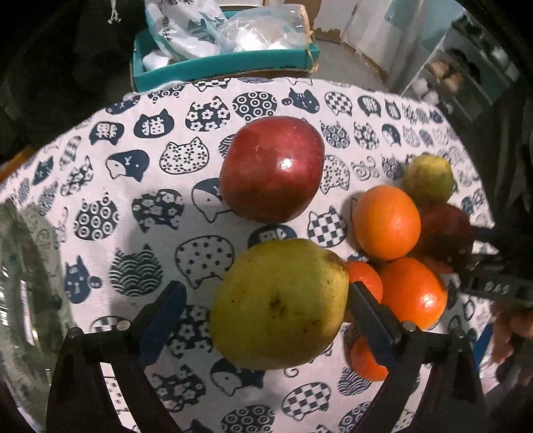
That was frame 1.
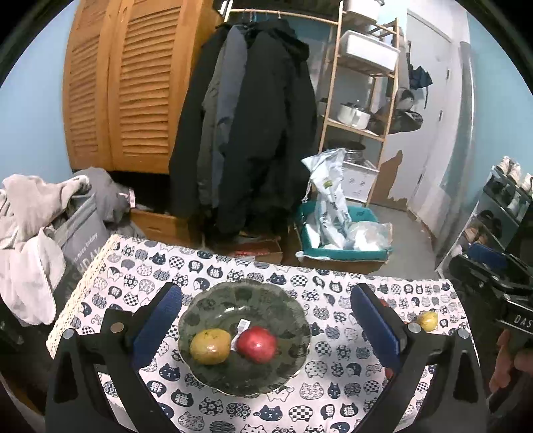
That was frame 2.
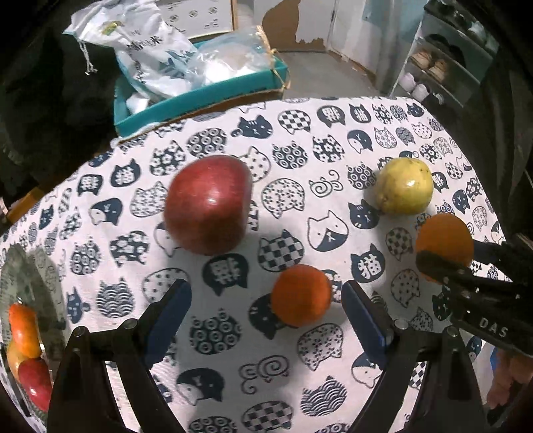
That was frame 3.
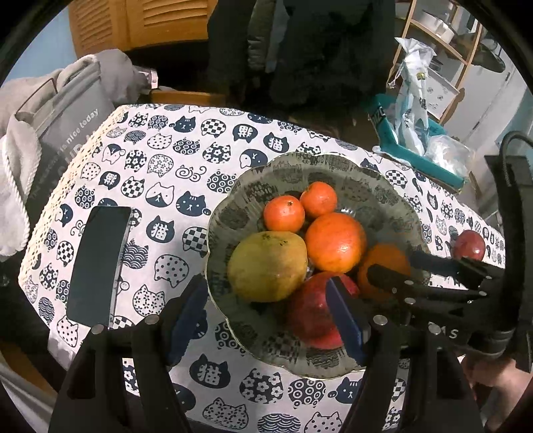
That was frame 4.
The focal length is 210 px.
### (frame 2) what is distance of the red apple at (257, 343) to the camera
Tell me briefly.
Estimated at 290 mm.

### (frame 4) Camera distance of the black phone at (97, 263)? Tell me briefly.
Around 180 mm.

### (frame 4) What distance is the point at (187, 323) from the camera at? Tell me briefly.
80 mm.

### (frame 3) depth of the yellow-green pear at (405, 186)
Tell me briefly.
Maybe 149 mm.

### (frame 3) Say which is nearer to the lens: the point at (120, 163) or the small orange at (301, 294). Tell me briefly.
The small orange at (301, 294) is closer to the camera.

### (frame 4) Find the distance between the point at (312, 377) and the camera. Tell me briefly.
That's 128 mm.

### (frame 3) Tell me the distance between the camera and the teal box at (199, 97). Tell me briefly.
The depth is 292 mm.

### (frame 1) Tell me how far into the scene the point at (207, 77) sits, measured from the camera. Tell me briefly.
261 mm, roughly.

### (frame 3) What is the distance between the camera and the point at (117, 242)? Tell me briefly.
It's roughly 151 mm from the lens.

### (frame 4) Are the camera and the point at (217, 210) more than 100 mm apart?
Yes.

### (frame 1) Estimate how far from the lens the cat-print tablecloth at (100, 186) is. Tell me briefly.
About 115 mm.

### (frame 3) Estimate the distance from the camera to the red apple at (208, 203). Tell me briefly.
Somewhere near 114 mm.

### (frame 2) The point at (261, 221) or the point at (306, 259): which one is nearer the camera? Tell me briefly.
The point at (306, 259), I think.

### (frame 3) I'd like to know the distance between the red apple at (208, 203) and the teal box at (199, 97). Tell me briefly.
It comes to 287 mm.

